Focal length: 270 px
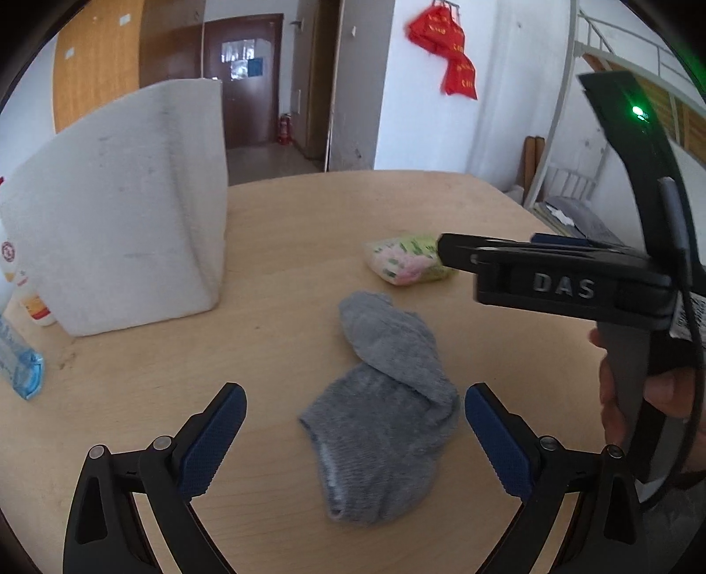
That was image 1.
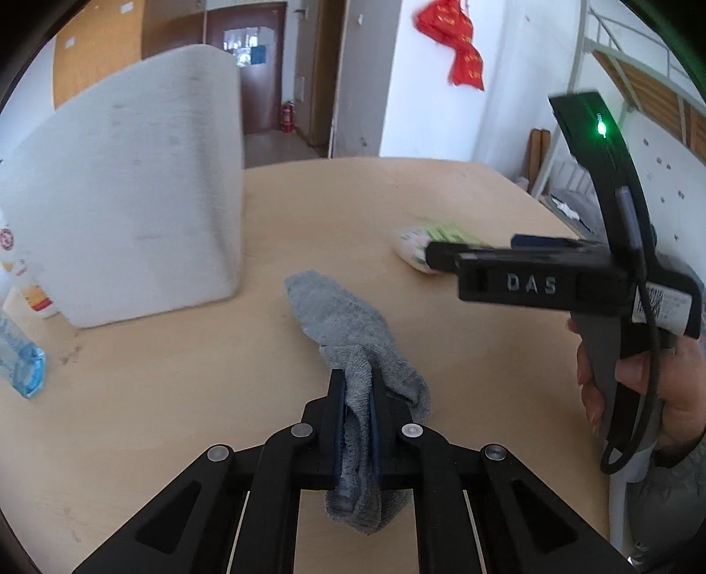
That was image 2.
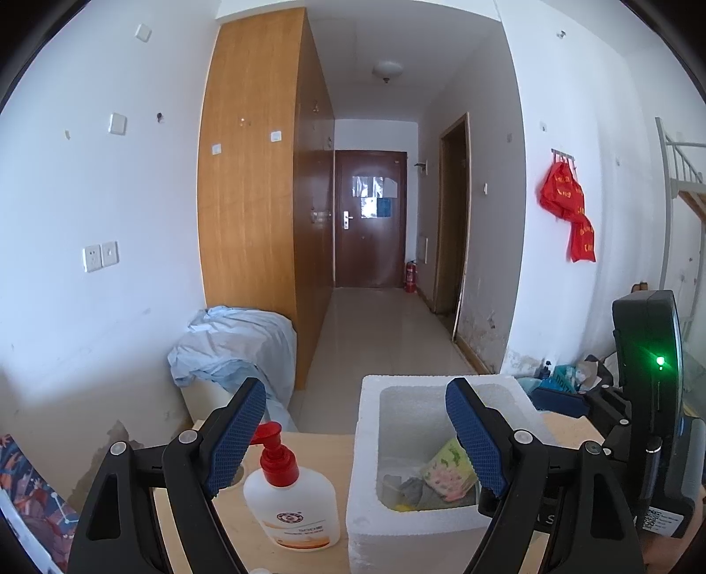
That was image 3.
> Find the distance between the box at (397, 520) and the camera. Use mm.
126 millimeters
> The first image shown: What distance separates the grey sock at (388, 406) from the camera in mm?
138 millimeters
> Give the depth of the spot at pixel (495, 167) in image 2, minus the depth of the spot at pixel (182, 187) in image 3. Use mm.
578 millimeters
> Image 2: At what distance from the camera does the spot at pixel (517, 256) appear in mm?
97 millimeters
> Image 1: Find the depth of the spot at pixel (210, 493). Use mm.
100 millimeters
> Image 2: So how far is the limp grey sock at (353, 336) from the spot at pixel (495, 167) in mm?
2188 millimeters
